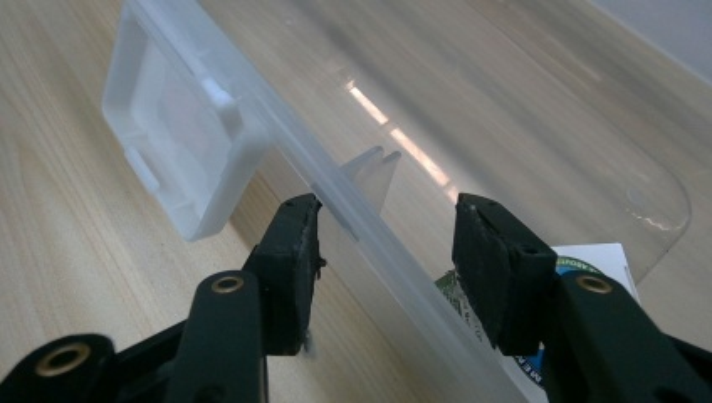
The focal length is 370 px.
- camera to pixel <215, 190> distance pls
Round it. Tell me briefly.
- The camera's distance to pixel <215, 190> comes out to 10 cm.
- In this image, is pixel <467, 93> over 40 cm away from the camera? (Y/N)
- N
- How far is pixel <308, 319> from pixel <509, 259>? Round it. Use a full sentence.
- The actual distance between pixel <308, 319> and pixel <509, 259> is close to 5 cm.
